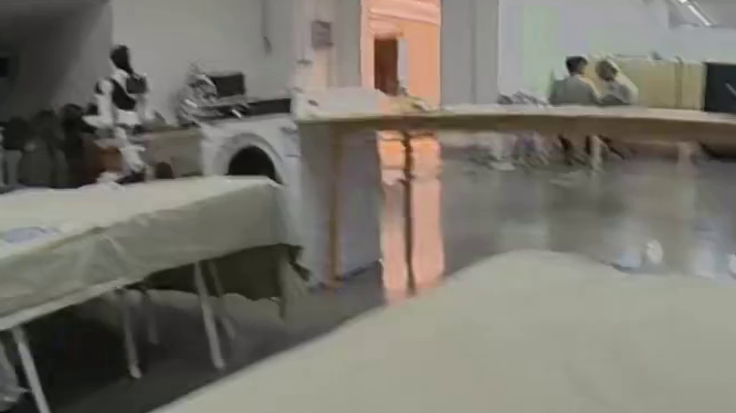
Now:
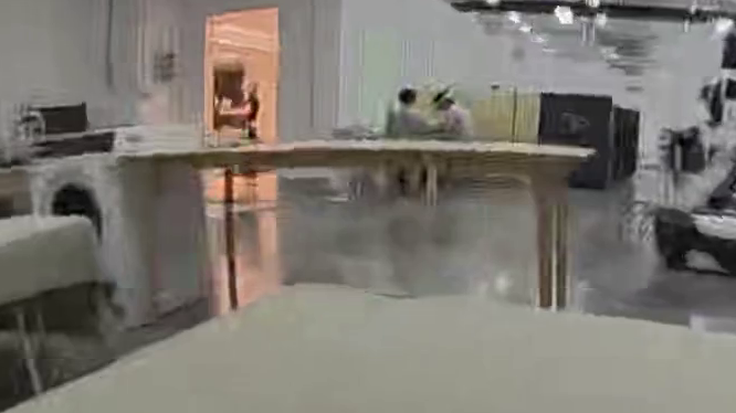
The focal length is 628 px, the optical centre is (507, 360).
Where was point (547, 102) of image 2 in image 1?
[711, 71]
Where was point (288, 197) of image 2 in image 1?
[452, 164]
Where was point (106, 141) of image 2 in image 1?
[281, 105]
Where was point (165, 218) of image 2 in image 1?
[344, 181]
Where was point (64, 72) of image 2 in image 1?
[221, 42]
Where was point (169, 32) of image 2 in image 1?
[326, 2]
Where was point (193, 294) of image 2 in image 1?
[372, 257]
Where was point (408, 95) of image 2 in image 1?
[575, 63]
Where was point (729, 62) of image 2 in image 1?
out of view
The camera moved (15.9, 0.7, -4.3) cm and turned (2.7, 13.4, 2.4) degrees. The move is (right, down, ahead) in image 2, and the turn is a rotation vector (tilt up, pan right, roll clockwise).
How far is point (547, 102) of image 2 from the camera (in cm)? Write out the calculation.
In image 1: (711, 71)
Lens distortion: too large to triangulate
Depth ≈ 754.0 cm
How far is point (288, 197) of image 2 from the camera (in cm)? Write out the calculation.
In image 1: (452, 164)
Lens distortion: too large to triangulate
Depth ≈ 677.6 cm
